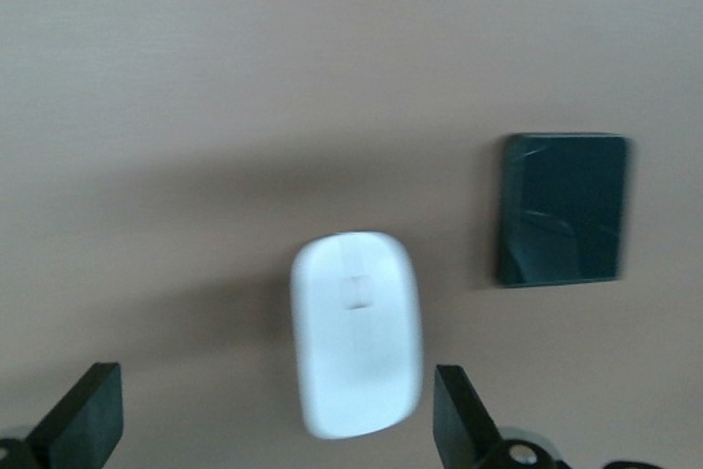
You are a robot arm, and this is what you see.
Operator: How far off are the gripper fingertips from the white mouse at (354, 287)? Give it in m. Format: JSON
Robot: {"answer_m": 0.114}
